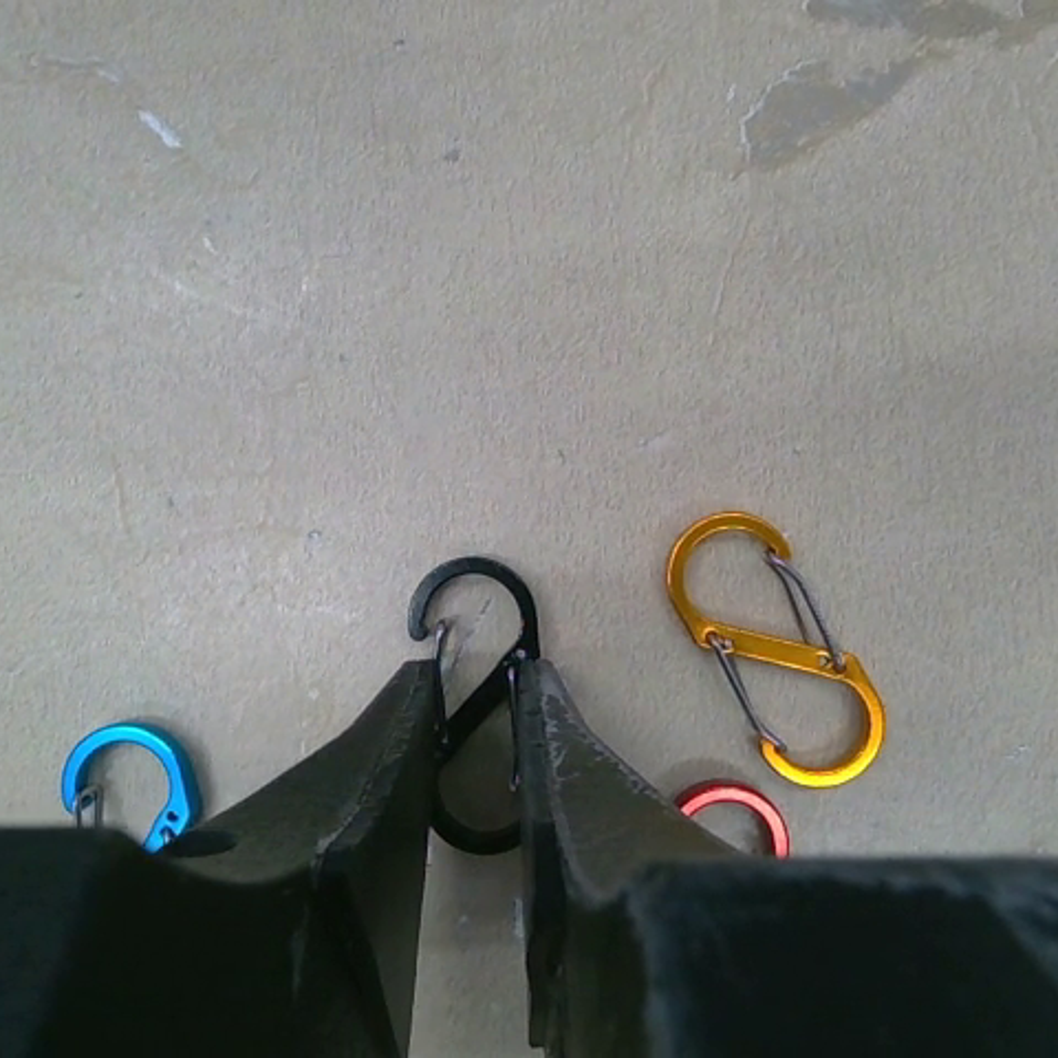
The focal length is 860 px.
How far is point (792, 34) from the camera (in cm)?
15.1
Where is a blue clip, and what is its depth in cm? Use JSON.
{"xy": [186, 803], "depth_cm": 14.9}
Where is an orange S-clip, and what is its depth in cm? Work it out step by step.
Location: (728, 640)
Endpoints: (698, 521), (852, 776)
Apparent span = sqrt((852 - 698)^2 + (776 - 521)^2) = 298 px
Physical span: about 5.1 cm
Distance from the camera = focal length * physical span / apparent span = 860 * 5.1 / 298 = 14.7 cm
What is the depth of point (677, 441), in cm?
15.2
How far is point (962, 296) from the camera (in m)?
0.150
